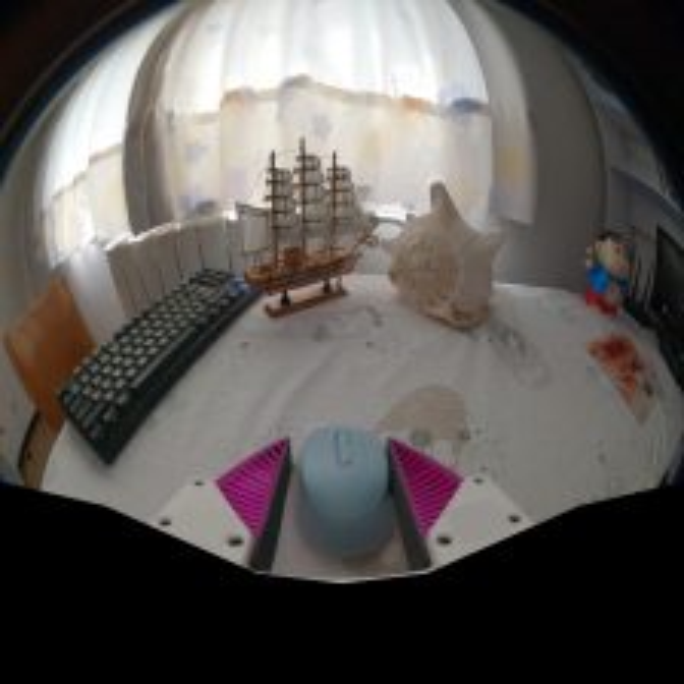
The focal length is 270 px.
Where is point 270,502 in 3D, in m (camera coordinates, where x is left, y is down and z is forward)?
(0.028, 0.063, 0.088)

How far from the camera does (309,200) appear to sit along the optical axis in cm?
29.7

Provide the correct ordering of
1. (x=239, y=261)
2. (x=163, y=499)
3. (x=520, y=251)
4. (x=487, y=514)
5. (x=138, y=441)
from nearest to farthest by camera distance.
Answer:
(x=487, y=514) < (x=163, y=499) < (x=138, y=441) < (x=239, y=261) < (x=520, y=251)

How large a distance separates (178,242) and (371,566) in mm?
760

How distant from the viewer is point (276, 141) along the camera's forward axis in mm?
462

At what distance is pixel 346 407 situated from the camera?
0.23 metres

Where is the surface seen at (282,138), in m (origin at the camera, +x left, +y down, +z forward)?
(0.132, -0.447, 0.453)

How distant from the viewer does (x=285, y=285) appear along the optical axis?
1.105 ft

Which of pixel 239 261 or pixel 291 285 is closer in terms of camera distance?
pixel 291 285

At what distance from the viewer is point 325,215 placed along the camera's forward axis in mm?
323

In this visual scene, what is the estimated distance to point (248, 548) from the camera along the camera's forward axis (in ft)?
0.19

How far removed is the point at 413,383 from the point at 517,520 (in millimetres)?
201

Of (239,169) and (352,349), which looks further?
(239,169)

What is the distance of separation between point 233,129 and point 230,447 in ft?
2.09

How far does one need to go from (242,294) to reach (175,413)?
20.3 centimetres

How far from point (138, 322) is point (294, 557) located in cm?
32.2

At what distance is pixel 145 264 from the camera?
60.7 centimetres

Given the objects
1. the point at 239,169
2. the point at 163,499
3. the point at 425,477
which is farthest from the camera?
the point at 239,169

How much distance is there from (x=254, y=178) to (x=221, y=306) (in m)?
0.38

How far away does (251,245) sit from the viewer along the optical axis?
293 millimetres

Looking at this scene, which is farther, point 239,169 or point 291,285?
point 239,169

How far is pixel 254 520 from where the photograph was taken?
7.4 centimetres

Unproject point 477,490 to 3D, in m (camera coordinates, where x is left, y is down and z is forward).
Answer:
(-0.055, 0.061, 0.086)
